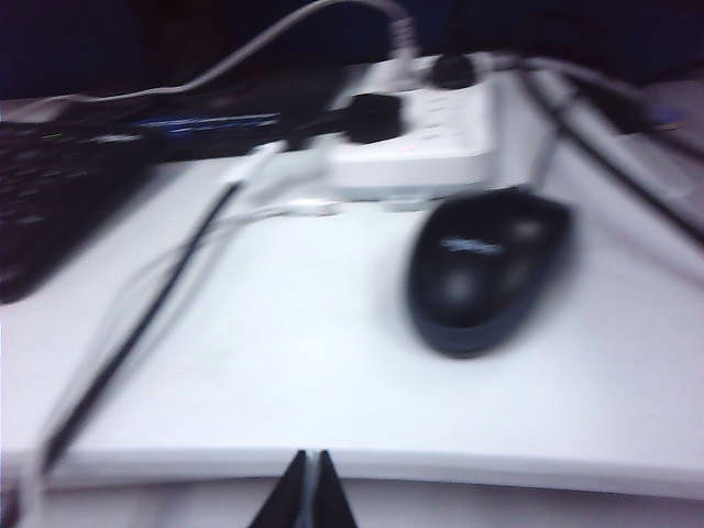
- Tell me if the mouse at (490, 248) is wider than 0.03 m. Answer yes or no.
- Yes.
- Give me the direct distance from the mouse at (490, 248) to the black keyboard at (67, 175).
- About 0.244 m.
